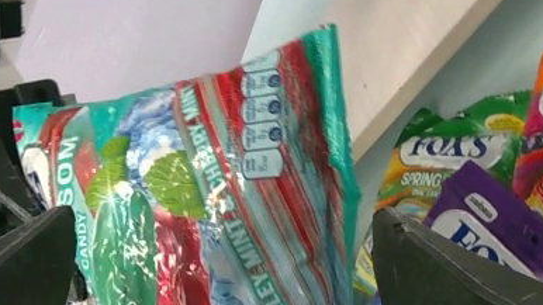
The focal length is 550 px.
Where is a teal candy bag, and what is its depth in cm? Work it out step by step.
Location: (210, 189)
Opposite edges: (91, 292), (353, 240)
Size in the image = sqrt((353 - 91)^2 + (292 - 240)^2) = 267 px
Actual size: about 8.7 cm
Depth = focal length * actual size / size in the image = 550 * 8.7 / 267 = 17.9 cm
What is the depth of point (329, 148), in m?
0.170
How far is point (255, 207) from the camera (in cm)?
16.2
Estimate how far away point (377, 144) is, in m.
0.509
